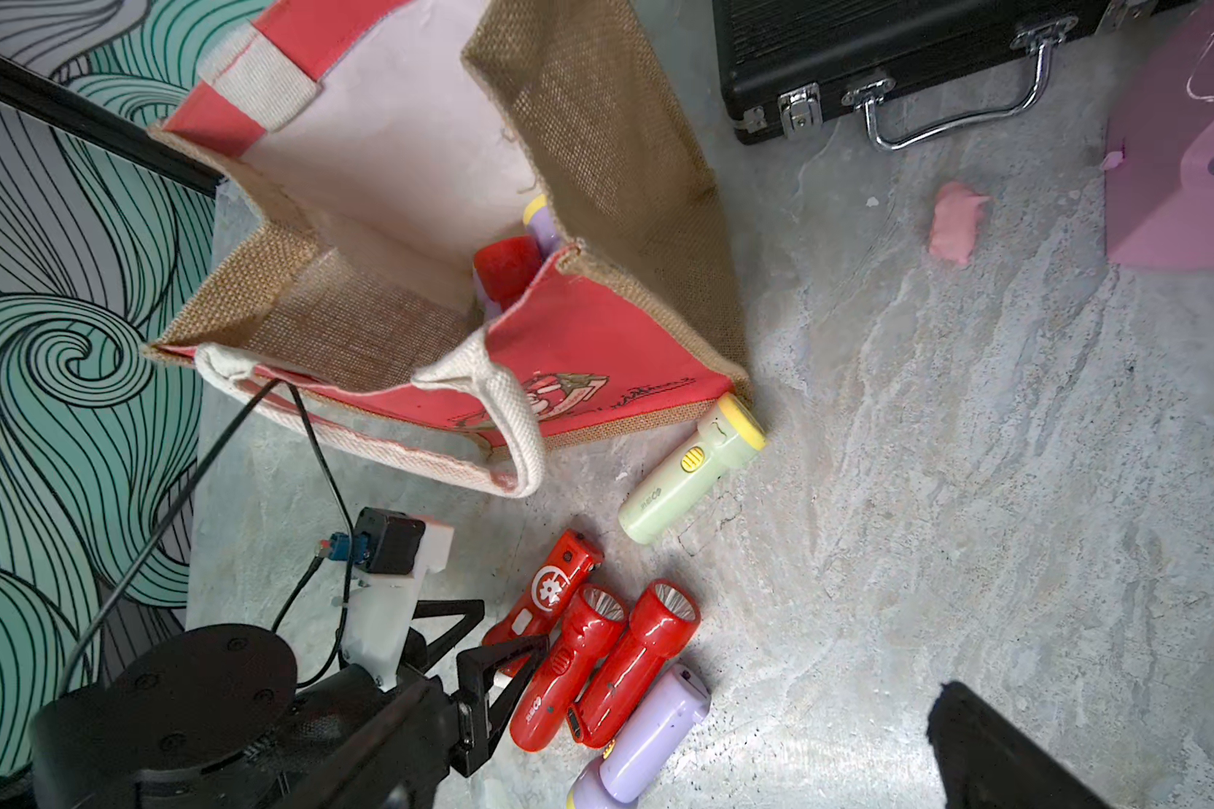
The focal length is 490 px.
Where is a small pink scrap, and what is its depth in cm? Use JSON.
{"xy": [958, 216], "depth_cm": 31.7}
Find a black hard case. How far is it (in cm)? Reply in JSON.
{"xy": [788, 44], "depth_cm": 33.3}
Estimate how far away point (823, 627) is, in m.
0.340
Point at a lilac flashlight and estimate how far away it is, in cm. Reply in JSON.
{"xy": [617, 775], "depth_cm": 33.9}
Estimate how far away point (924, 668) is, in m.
0.317
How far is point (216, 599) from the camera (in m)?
0.553
